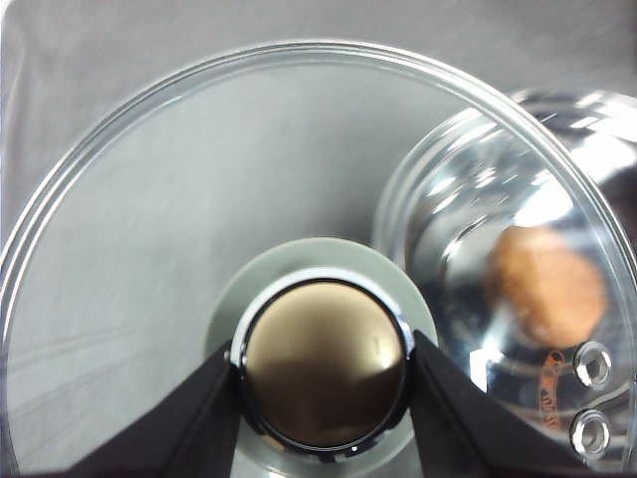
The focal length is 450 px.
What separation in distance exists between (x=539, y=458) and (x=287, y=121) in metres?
0.468

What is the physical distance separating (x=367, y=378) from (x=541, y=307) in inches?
9.71

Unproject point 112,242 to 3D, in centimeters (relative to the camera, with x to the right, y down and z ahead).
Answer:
(-22.9, 0.4, 47.6)

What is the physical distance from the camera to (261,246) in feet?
1.493

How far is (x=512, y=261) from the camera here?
1.073ft

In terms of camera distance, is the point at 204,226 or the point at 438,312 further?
the point at 204,226

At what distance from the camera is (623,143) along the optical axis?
32.3cm

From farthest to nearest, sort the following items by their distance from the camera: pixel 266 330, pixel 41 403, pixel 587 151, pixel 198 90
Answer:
pixel 41 403 → pixel 587 151 → pixel 198 90 → pixel 266 330

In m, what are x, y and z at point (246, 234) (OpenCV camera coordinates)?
(-0.087, -0.004, 0.461)

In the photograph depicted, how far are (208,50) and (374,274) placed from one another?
20.15 inches

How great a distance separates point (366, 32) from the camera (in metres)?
0.531

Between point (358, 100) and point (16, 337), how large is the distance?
0.429m

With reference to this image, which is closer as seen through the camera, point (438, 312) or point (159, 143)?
point (438, 312)

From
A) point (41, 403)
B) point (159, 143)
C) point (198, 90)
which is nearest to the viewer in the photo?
point (198, 90)

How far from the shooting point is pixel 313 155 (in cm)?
48.3

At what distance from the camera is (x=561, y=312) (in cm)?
30.6

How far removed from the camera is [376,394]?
0.355ft

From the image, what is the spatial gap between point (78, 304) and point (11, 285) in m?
0.335

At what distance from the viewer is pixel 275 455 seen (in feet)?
0.366

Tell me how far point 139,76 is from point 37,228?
1.488 ft

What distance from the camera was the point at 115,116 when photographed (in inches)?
6.31

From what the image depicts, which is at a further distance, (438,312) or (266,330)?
(438,312)

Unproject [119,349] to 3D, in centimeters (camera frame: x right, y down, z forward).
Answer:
(-20.2, 10.6, 43.6)
